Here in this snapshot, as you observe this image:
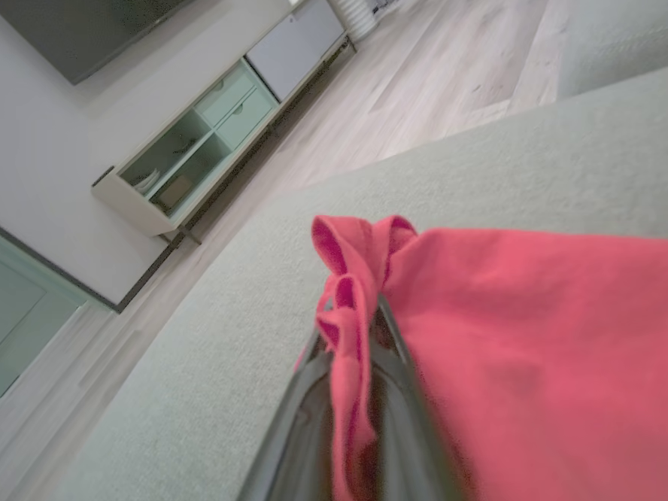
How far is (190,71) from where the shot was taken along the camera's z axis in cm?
230.2

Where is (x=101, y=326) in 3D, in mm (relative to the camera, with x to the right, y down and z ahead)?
(-1249, 413, 2014)

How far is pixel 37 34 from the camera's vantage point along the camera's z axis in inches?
67.96

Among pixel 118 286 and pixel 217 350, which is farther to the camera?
pixel 118 286

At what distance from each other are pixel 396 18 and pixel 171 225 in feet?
7.300

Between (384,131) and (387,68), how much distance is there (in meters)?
0.757

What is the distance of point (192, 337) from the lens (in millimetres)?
377

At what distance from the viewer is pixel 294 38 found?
2391 millimetres

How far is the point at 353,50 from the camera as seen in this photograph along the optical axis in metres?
2.836

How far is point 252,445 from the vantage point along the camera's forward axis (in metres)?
0.217

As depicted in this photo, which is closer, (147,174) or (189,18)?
(147,174)

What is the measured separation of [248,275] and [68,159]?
6.402 ft

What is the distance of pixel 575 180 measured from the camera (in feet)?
0.645

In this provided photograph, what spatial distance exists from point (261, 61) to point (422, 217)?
227.7 centimetres

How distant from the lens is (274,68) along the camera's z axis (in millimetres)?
2274

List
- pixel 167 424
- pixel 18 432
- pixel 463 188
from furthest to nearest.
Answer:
1. pixel 18 432
2. pixel 167 424
3. pixel 463 188

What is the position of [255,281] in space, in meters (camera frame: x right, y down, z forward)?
(-0.077, 0.031, 0.366)

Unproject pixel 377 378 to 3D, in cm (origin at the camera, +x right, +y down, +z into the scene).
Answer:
(0.9, 2.7, 7.5)

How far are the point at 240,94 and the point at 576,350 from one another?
2282mm

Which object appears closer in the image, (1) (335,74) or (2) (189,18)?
(2) (189,18)

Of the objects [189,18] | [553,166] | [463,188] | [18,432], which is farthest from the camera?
[189,18]

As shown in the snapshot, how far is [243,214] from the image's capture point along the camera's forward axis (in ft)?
6.072

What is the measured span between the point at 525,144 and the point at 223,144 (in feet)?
6.582
